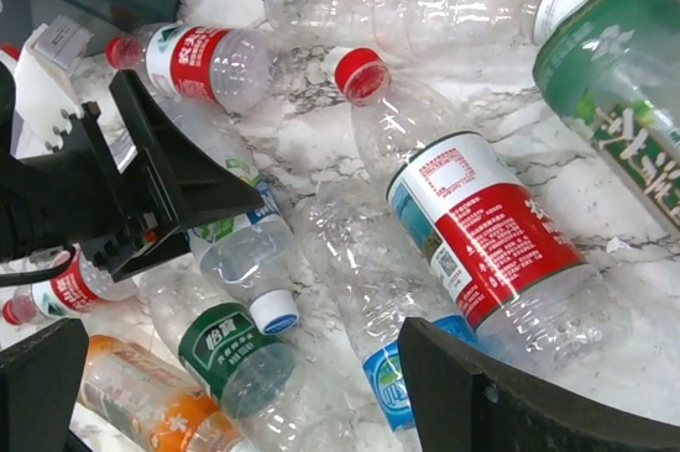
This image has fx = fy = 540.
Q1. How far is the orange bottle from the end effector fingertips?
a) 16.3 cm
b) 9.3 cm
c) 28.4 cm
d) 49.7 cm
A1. c

